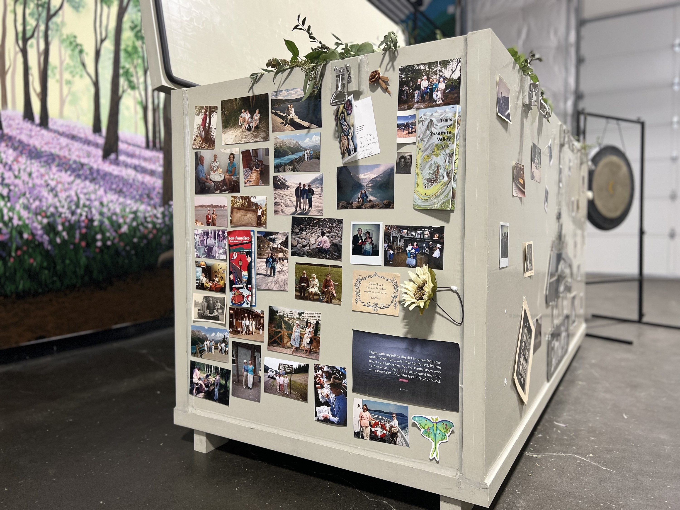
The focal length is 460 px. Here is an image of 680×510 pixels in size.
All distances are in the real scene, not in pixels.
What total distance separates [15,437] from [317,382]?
4.84ft

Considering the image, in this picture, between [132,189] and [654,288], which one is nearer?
[132,189]

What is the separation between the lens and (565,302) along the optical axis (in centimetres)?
268

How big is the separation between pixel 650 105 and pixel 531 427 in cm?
849

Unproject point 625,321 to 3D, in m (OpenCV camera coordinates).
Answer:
(2.71, 0.63, 4.35)

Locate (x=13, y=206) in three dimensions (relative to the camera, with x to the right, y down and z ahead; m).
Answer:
(-2.28, -0.34, 3.19)

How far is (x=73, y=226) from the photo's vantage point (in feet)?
11.7

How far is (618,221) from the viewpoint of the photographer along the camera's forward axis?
447 cm

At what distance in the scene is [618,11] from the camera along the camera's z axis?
8188 mm

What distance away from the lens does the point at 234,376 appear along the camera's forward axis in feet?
5.60

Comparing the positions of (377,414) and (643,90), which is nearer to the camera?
(377,414)

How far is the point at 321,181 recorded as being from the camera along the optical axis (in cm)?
150

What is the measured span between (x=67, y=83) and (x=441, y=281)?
3.55 m

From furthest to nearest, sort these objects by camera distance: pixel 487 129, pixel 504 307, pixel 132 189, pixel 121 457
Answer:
pixel 132 189, pixel 121 457, pixel 504 307, pixel 487 129

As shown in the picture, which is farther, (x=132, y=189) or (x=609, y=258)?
(x=609, y=258)

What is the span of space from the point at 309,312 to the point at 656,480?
1.40 meters

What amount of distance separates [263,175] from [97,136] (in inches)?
113

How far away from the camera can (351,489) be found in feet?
5.15

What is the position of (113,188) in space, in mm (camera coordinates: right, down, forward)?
(-1916, -562, 3875)

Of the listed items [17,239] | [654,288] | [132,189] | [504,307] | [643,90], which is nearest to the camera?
[504,307]

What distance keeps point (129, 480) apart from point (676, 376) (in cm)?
309

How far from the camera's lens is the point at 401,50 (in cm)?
135

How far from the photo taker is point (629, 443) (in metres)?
1.95
